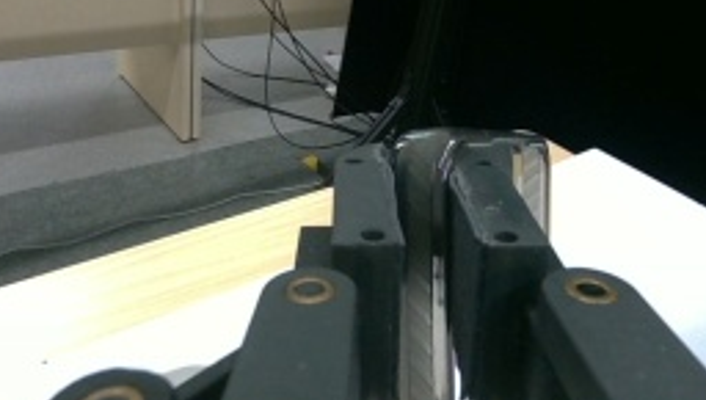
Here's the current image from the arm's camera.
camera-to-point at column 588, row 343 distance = 6.3 centimeters.
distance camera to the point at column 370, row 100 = 166.5 centimeters.
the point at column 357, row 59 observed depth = 158.5 centimeters.
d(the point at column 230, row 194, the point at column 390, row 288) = 158.8 centimeters.
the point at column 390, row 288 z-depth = 8.2 centimeters.
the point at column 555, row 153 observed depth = 70.3 centimeters.
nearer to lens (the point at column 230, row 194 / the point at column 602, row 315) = The point at column 602, row 315.
